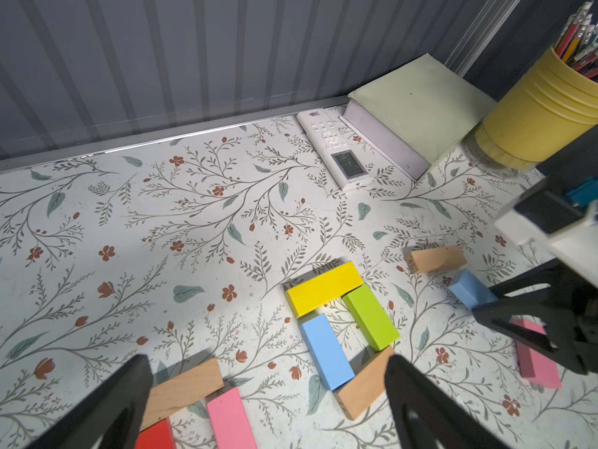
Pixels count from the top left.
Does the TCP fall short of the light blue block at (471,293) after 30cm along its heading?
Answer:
no
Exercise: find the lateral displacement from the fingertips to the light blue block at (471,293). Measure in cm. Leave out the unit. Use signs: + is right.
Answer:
+22.4
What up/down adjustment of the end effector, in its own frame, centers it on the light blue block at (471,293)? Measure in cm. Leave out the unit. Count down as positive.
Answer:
+10.0
